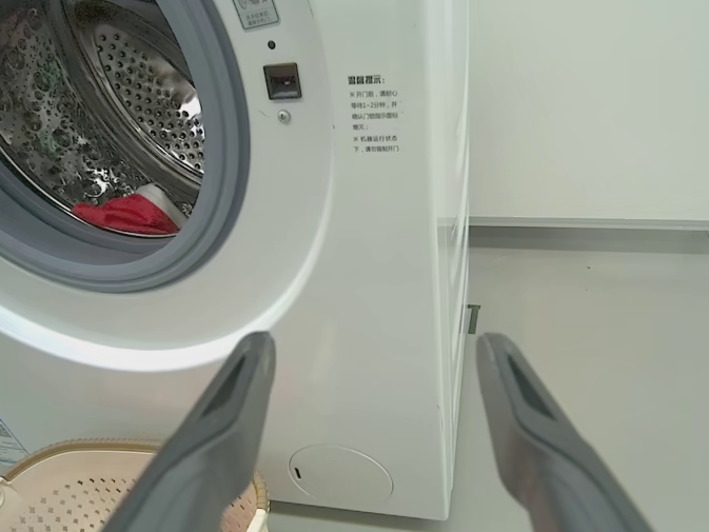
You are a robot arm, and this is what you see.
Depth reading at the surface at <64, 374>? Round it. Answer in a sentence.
The camera is 0.49 m from the surface at <64, 374>.
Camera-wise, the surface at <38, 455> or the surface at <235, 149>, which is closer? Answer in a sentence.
It's the surface at <235, 149>.
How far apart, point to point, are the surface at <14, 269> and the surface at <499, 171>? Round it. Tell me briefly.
About 0.72 m, straight-line.
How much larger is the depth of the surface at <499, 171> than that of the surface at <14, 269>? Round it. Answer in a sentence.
My estimate is 0.44 m.
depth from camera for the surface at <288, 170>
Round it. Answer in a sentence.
That's 0.36 m.
